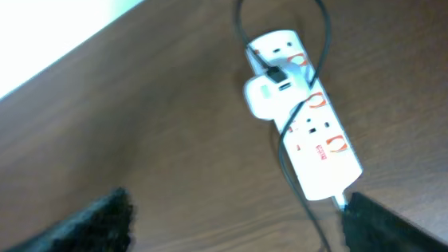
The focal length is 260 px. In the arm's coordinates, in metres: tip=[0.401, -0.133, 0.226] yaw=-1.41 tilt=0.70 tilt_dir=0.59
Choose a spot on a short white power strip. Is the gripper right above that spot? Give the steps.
Short white power strip: at (324, 161)
Going straight down, the gripper lands at: (302, 174)
Gap right in the picture ≈ 0.024 m
Gap up in the picture ≈ 0.015 m
Picture right, in the arm's axes = (cos(yaw), sin(yaw)) = (cos(-1.41), sin(-1.41)) = (0.160, -0.987)
Picture up, in the arm's axes = (-sin(yaw), cos(yaw)) = (0.987, 0.160)
Move = gap right × picture right + gap up × picture up = 0.024 × (0.160, -0.987) + 0.015 × (0.987, 0.160) = (0.019, -0.021) m
Target = tip + move = (0.401, -0.133) + (0.019, -0.021) = (0.420, -0.154) m
Length of the move = √(0.019² + (-0.021)²) = 0.028 m
Lined up (within 0.02 m)? 0.028 ≥ 0.02, so no
